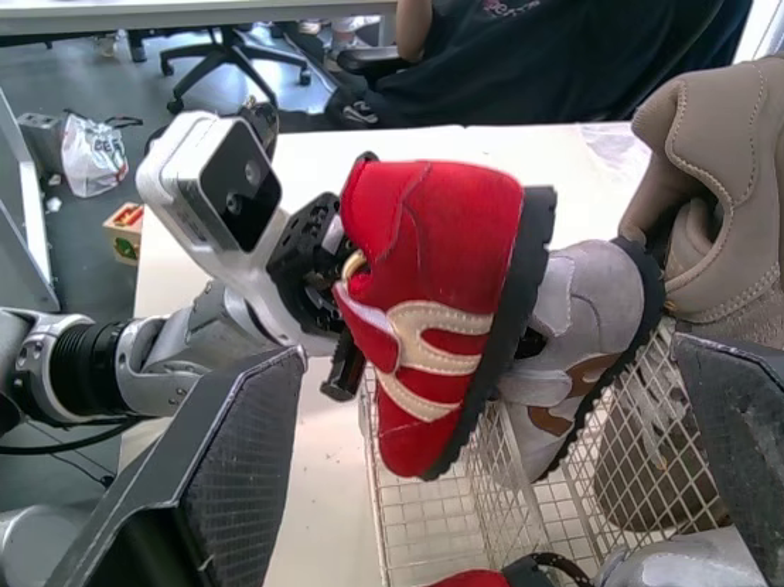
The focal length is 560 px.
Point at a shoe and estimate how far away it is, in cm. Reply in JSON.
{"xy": [435, 296], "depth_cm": 17.3}
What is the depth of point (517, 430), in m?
0.28
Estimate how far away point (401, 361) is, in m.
0.19
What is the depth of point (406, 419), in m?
0.21
